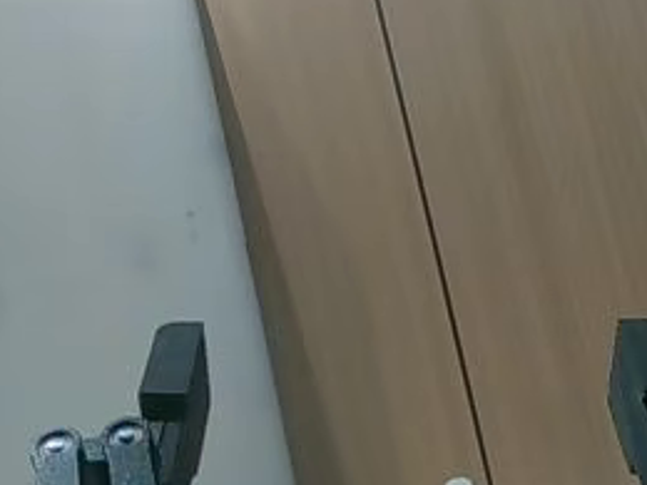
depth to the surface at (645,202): 42.2cm
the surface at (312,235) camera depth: 75.4cm
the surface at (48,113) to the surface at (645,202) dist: 53.4cm
